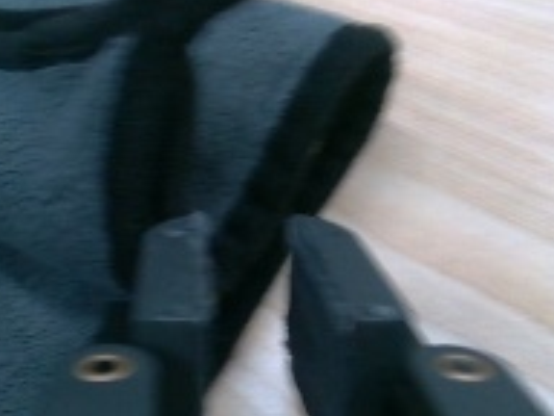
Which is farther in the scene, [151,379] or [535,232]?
[535,232]

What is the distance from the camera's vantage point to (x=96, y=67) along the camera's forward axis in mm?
127

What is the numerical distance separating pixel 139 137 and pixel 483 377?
0.066 metres

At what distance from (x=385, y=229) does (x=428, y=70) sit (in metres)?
0.053

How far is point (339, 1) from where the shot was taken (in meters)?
0.196

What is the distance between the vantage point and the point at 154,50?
0.345 feet

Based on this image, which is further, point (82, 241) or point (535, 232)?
point (535, 232)

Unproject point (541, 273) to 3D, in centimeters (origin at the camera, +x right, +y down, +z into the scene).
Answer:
(5.6, 1.4, 14.2)

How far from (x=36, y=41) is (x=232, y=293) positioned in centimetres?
7.5

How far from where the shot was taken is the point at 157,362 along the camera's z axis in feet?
0.225

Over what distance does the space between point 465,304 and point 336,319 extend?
0.073 m

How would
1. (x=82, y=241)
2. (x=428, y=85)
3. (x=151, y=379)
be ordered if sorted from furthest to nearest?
(x=428, y=85)
(x=82, y=241)
(x=151, y=379)

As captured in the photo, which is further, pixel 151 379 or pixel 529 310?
pixel 529 310

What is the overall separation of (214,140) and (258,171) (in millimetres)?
11

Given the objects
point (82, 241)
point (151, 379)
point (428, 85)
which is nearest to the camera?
point (151, 379)

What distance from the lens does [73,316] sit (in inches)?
4.70

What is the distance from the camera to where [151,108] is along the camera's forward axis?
0.106 m

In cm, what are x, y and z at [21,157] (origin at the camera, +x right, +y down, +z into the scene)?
(-5.1, -1.0, 12.0)

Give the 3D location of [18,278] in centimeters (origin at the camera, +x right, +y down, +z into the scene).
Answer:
(-5.5, 1.5, 12.8)

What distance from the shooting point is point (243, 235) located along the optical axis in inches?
4.55

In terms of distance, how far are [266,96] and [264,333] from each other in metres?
0.047

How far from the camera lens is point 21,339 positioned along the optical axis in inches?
4.59

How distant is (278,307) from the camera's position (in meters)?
0.124
